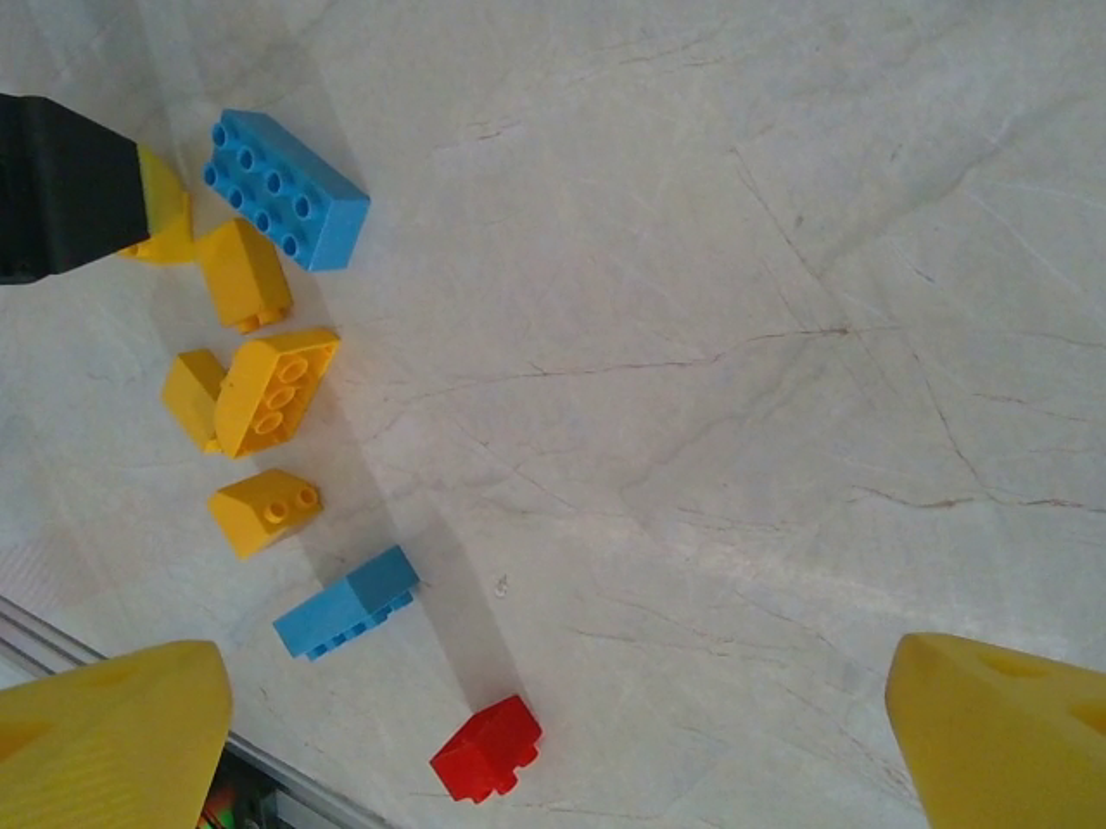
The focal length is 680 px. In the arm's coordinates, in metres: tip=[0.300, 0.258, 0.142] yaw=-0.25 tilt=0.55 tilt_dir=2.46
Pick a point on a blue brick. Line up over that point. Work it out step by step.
Blue brick: pixel (298, 199)
Where the gripper would land: (763, 441)
Gap right in the image ≈ -0.159 m
Gap up in the image ≈ 0.075 m
Image right, in the arm's axes = (cos(yaw), sin(yaw)) = (cos(-0.25), sin(-0.25)) = (0.969, -0.247)
Image up, in the arm's axes = (-sin(yaw), cos(yaw)) = (0.247, 0.969)
Move = gap right × image right + gap up × image up = -0.159 × (0.969, -0.247) + 0.075 × (0.247, 0.969) = (-0.136, 0.112) m
Target = tip + move = (0.300, 0.258) + (-0.136, 0.112) = (0.164, 0.370) m
Length of the move = √((-0.136)² + 0.112²) = 0.176 m
Already lined up (within 0.02 m)? 0.176 ≥ 0.02, so no
